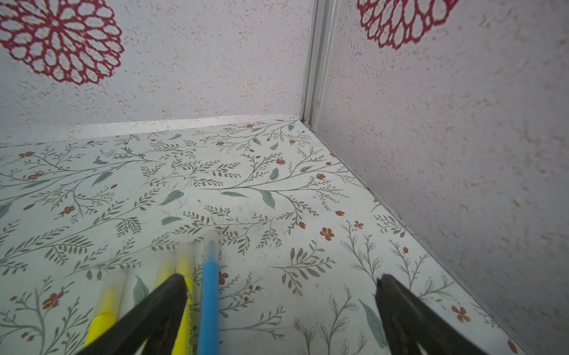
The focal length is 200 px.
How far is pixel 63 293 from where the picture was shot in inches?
6.95

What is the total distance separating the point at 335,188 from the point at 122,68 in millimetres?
443

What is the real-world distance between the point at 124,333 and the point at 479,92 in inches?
13.12

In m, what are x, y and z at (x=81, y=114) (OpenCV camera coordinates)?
(-0.395, -0.108, 0.390)

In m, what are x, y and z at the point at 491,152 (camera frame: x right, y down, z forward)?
(0.227, -0.022, 0.214)

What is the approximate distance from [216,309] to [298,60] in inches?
19.16

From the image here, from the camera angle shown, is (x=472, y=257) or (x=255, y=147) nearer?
(x=472, y=257)

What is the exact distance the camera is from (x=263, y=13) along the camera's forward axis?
40.4 centimetres

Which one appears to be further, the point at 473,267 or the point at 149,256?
the point at 473,267

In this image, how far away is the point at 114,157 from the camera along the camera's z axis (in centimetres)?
33.1

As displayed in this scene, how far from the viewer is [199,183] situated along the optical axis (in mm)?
297

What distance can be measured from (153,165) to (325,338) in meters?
0.32

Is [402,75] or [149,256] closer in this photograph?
[149,256]

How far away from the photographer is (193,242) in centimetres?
22.3

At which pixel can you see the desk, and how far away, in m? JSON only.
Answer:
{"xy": [92, 172], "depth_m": 0.300}

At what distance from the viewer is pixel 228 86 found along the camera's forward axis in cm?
45.7

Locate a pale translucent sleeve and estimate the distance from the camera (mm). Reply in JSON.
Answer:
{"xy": [212, 239], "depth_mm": 213}

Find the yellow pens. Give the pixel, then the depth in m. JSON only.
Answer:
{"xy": [106, 304], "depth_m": 0.165}

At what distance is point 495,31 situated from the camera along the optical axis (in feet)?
0.65

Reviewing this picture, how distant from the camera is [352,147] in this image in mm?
421

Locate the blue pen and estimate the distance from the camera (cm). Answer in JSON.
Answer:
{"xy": [211, 294], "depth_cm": 17.2}
